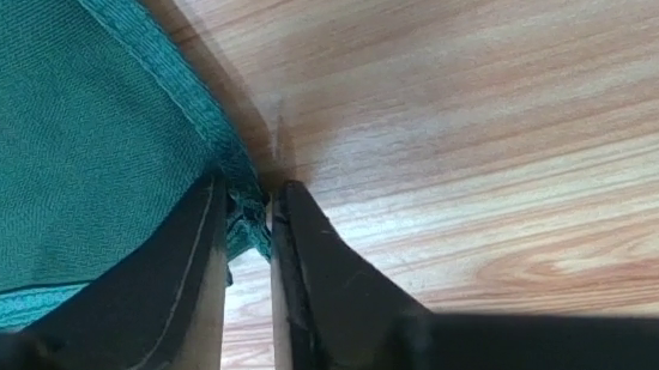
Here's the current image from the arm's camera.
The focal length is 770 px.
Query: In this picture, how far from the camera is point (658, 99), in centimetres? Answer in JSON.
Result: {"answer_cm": 13.3}
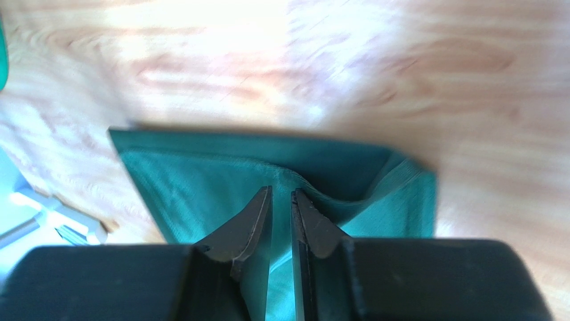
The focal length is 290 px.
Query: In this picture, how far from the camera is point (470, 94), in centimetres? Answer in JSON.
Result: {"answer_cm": 10.3}
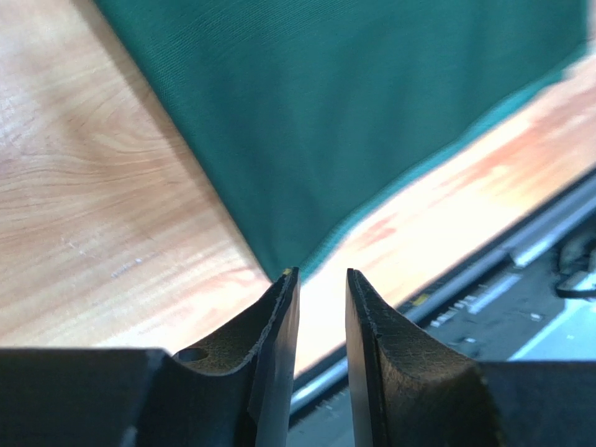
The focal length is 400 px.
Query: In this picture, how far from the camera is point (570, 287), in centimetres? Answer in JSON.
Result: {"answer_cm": 35.6}
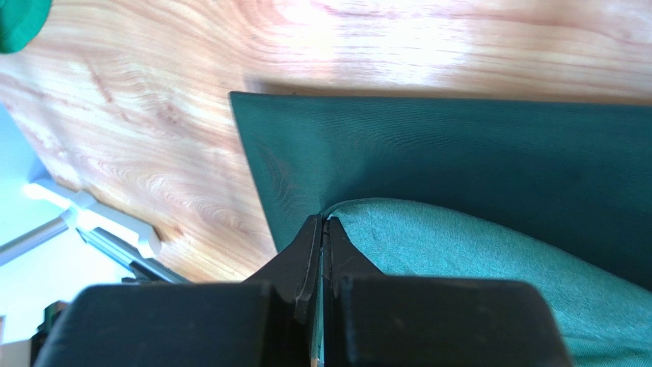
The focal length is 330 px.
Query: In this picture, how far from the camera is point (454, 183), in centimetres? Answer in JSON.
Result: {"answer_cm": 15.0}
